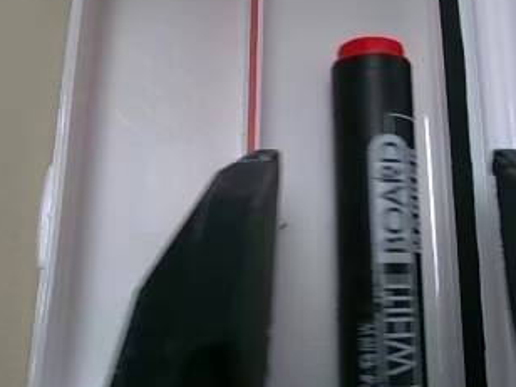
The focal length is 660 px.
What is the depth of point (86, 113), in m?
0.136
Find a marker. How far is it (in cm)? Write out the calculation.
Pixel: (379, 223)
Edge pixels: (339, 261), (419, 258)
Apparent span = √((419 − 339)² + (261 − 258)²) = 80 px
Real span ≈ 1.6 cm
Distance from the camera = focal length × real span ÷ apparent span = 660 × 1.6 ÷ 80 = 13.2 cm
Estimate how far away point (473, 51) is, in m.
0.155
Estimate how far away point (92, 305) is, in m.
0.124
